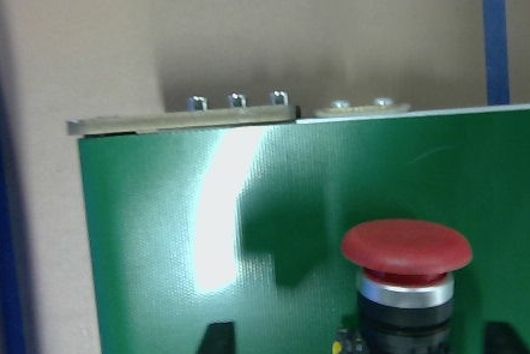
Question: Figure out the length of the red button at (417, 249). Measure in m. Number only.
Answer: 0.042

